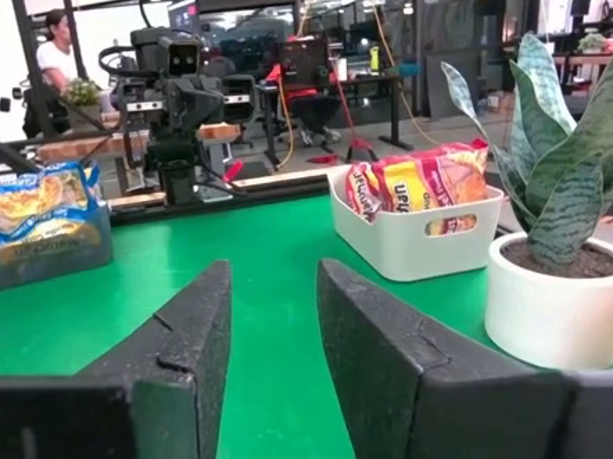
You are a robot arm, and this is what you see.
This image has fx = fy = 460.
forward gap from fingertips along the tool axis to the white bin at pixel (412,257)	32.0 cm.
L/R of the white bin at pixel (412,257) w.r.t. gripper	Right.
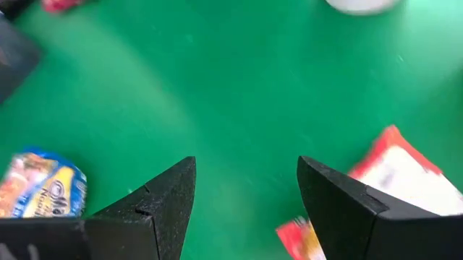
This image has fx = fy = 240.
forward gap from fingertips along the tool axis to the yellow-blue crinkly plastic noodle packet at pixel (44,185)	13.1 cm.
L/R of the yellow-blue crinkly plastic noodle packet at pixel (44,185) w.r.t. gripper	Left.
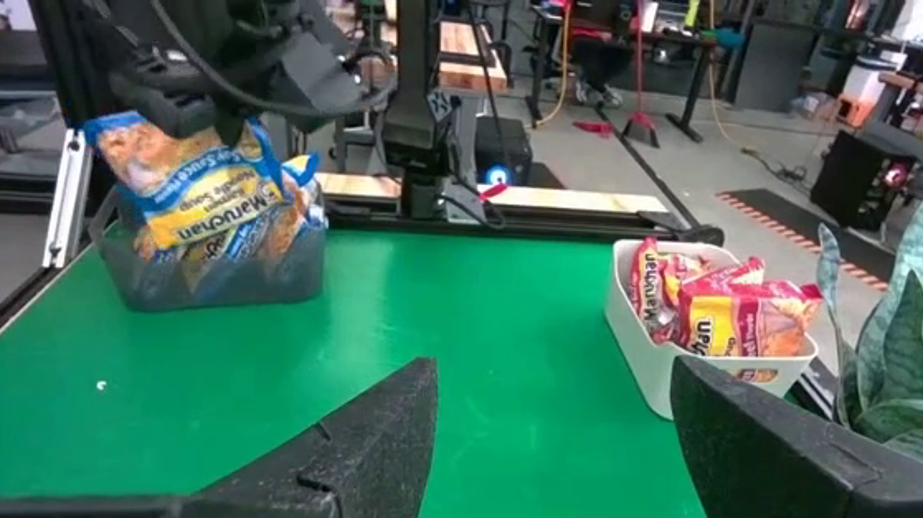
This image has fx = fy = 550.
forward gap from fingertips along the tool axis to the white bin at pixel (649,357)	32.9 cm.
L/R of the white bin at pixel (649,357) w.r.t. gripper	Right.
